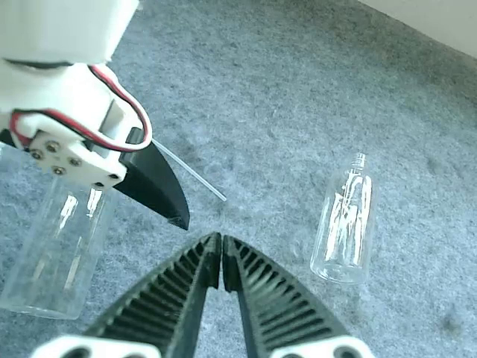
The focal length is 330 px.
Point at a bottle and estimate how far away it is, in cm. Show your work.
Location: (341, 251)
Endpoints: (322, 211), (374, 223)
Apparent size = sqrt((374 - 322)^2 + (223 - 211)^2) = 53 px
Physical size: about 4.9 cm
Distance = focal length * physical size / apparent size = 330 * 4.9 / 53 = 30.5 cm
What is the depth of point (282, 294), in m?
0.097
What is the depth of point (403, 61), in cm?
41.6
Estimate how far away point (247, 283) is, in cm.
10.2
